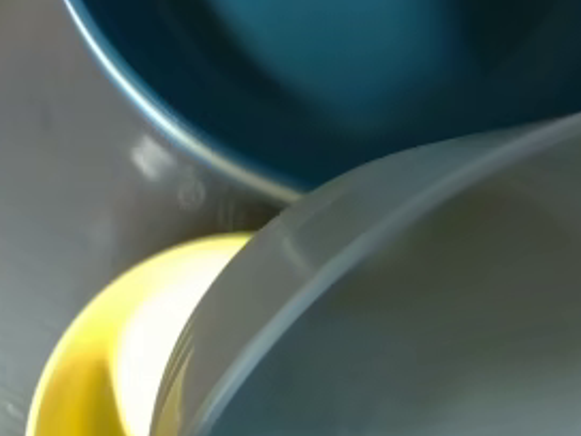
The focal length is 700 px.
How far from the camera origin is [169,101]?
14.1cm

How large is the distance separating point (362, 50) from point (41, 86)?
0.102 meters

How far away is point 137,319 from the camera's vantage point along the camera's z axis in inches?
7.58

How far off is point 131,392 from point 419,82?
0.127m

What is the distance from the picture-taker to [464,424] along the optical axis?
135 mm

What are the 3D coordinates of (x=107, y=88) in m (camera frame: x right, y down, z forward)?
(-0.060, -0.043, 0.226)

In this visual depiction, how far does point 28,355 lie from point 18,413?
0.066 ft

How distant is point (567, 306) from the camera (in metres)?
0.134

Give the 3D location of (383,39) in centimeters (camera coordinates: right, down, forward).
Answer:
(2.6, -5.3, 22.1)

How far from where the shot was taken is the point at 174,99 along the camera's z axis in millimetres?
145

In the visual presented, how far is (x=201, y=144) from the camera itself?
0.139 meters

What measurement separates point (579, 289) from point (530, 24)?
111 millimetres

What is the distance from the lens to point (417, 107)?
8.71 inches

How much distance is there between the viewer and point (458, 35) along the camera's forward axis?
22.4cm

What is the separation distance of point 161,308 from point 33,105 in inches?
3.34

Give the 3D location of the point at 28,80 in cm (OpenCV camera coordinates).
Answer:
(-8.7, -4.6, 22.1)

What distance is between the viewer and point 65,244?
222mm
